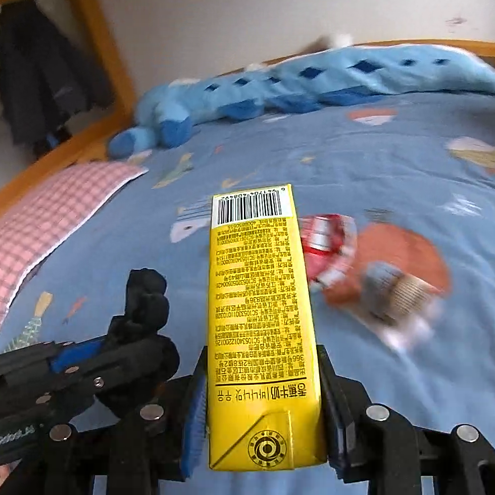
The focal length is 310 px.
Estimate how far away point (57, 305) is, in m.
0.443
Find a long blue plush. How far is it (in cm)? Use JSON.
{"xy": [347, 76], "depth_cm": 77.5}
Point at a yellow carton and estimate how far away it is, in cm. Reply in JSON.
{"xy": [263, 362], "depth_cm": 10.0}
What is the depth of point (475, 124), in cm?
53.1
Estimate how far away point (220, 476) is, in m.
0.196
